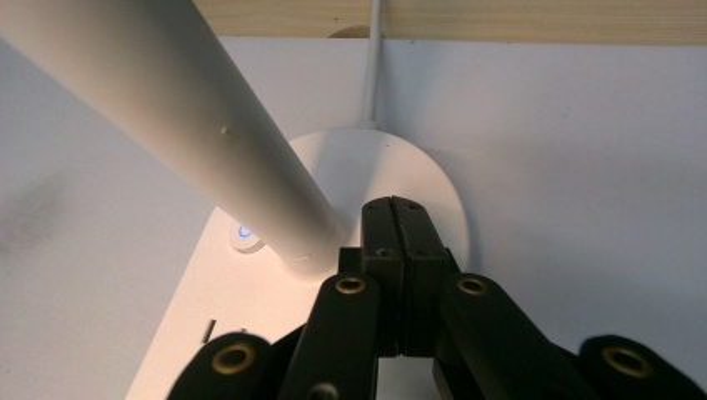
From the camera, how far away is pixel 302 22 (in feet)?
0.77

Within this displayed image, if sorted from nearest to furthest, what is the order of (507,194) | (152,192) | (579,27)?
(507,194) → (579,27) → (152,192)

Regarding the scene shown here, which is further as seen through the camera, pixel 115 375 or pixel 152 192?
pixel 152 192

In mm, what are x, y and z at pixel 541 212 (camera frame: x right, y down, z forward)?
(71, 4, 135)

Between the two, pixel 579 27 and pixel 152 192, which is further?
pixel 152 192

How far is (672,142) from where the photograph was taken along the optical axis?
132mm

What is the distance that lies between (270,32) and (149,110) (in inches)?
8.21

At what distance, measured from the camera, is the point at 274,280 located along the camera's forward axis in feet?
0.39

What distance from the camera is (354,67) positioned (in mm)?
195

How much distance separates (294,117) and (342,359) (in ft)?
0.51

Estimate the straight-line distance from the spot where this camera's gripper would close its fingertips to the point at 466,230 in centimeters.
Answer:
2.7

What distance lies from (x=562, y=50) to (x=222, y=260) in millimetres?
171

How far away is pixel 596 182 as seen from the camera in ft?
0.44

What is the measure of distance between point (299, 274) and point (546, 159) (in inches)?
4.16

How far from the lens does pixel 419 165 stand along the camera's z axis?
0.13m

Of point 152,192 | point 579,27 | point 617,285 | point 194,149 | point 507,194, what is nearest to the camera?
point 194,149

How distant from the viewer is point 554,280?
0.12 meters

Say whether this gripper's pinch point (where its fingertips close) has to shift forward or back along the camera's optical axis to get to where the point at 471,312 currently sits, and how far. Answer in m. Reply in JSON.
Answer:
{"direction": "back", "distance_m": 0.050}

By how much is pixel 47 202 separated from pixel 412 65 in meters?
0.23

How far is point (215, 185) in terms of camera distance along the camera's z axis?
7.1 cm

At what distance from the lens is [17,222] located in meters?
0.22

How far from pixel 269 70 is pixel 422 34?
3.55 inches

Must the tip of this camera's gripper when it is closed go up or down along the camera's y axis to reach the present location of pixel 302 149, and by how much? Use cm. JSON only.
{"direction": "up", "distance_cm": 2.9}

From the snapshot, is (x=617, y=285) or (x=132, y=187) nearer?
(x=617, y=285)

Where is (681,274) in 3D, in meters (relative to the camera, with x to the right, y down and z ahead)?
(0.105, 0.023, 0.114)

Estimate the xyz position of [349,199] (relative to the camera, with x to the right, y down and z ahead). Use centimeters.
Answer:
(-0.1, -0.1, 12.9)

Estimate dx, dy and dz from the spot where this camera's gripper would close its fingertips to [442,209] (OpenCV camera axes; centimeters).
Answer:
(2.1, -0.6, 0.7)
